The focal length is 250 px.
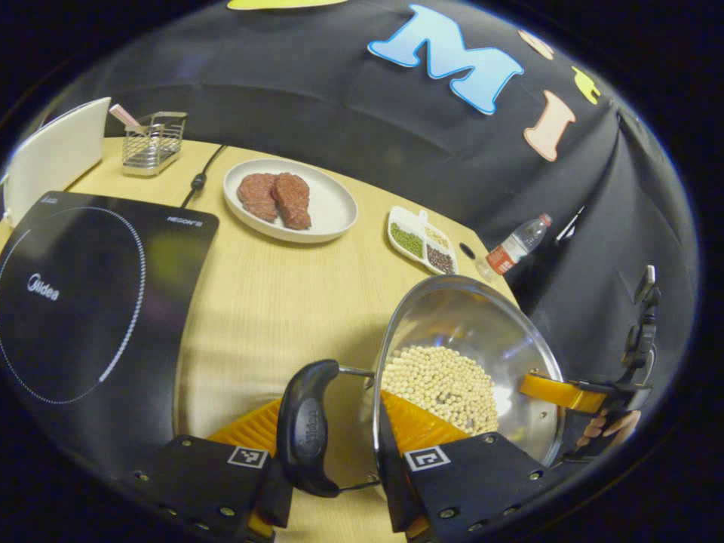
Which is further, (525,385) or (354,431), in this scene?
(525,385)

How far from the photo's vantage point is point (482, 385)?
8.76 inches

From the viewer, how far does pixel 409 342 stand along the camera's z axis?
211 mm

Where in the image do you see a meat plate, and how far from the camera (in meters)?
(329,215), 0.363 meters

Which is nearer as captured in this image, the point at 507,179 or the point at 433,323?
the point at 433,323

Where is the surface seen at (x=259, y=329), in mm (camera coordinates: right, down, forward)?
(-92, 59, 198)

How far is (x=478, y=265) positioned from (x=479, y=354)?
13.92 inches

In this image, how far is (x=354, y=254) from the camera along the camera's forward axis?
33.8 cm

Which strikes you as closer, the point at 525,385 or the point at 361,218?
the point at 525,385

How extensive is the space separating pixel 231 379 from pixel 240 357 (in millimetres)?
25

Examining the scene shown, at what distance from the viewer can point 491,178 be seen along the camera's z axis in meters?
0.602

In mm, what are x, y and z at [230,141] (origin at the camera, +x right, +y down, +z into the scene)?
(-290, -344, 415)

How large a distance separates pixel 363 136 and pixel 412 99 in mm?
166

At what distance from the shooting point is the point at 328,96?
1.266 ft

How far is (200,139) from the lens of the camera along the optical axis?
0.381 meters

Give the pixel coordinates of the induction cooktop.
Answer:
(84, 302)

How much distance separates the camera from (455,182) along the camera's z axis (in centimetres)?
60.9

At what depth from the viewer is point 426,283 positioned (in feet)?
0.621

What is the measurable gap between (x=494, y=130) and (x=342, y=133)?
0.418 m
